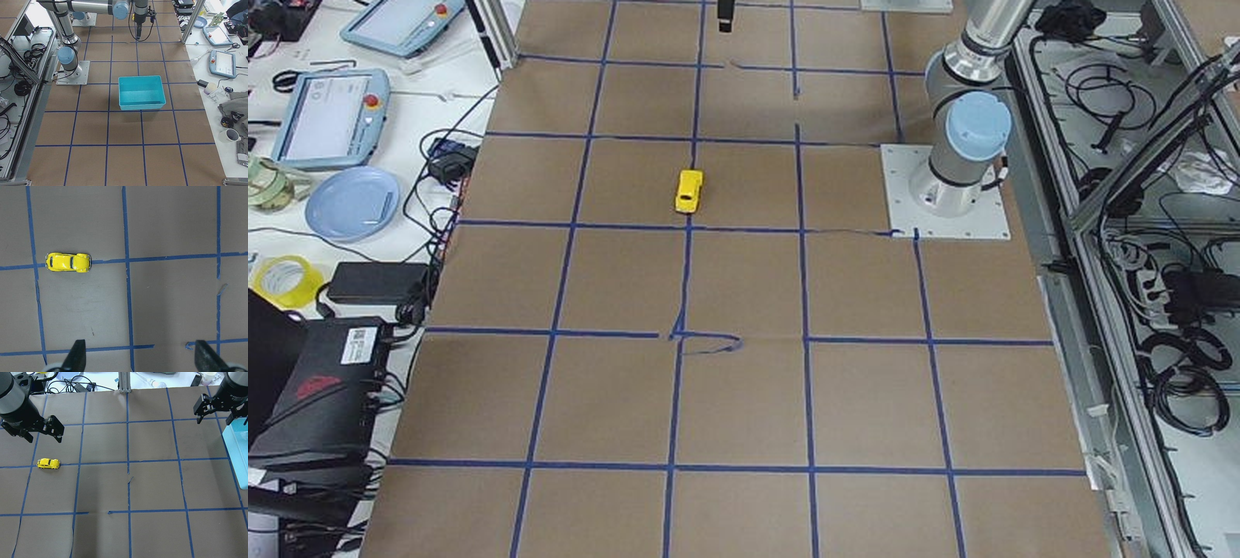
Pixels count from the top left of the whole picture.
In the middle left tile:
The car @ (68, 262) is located 33.1 centimeters from the end effector's fingertips.
